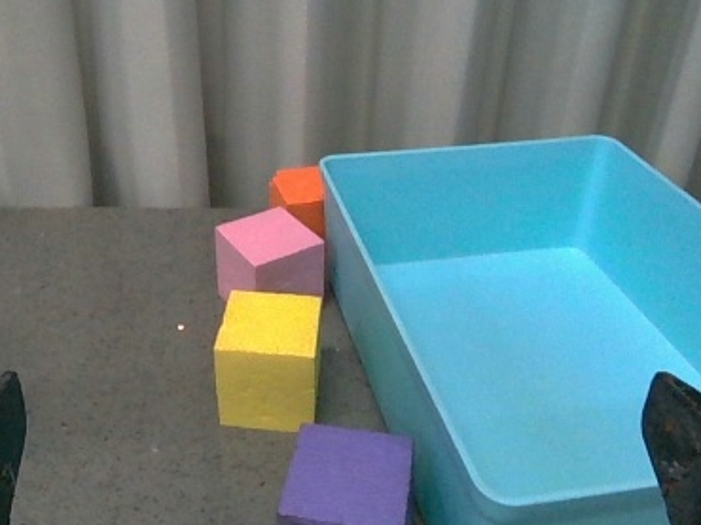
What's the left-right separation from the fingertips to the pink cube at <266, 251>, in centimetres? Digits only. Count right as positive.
-0.3
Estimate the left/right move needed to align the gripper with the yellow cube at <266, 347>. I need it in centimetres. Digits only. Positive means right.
-0.3
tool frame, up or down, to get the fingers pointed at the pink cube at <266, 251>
down
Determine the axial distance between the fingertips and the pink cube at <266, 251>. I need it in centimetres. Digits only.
37.2
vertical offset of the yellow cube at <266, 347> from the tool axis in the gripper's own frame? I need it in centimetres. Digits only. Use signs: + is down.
20.7
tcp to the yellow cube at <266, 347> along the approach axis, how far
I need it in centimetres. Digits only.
26.2
